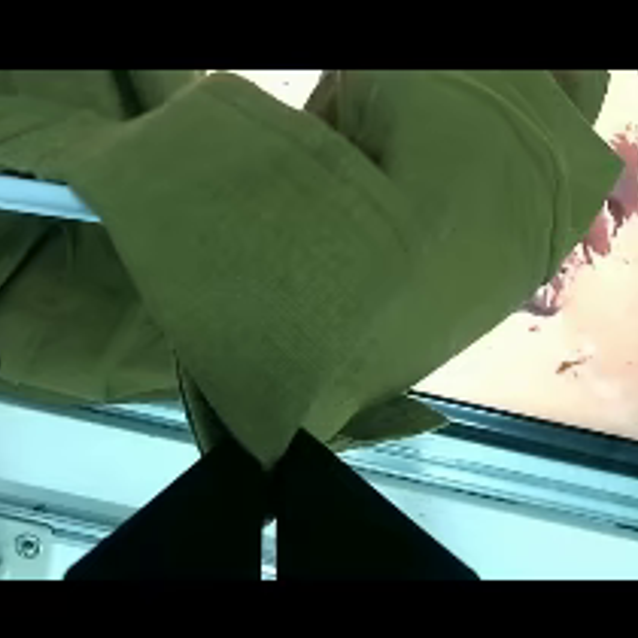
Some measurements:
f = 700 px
Input: How far is the surface at (83, 381) from the surface at (65, 548) in cm?
Output: 15.4 centimetres
Input: How far is the surface at (7, 457) from the surface at (451, 439) in cm?
Output: 33.2 centimetres
Input: How far is the surface at (587, 353) from the surface at (4, 277) in cm?
Output: 40.3 centimetres
Input: How much distance separates the camera from the surface at (4, 277) in cm?
Output: 46.3 centimetres
Input: How far off is the surface at (83, 381) from whoever took this picture in cm?
Output: 47.0 centimetres
Input: Could you estimate how far the surface at (451, 439) is from the camera in cm?
Output: 51.0 centimetres
Input: I want to know how far the surface at (7, 457) is from the camera. I need it in cm.
Output: 50.9 centimetres
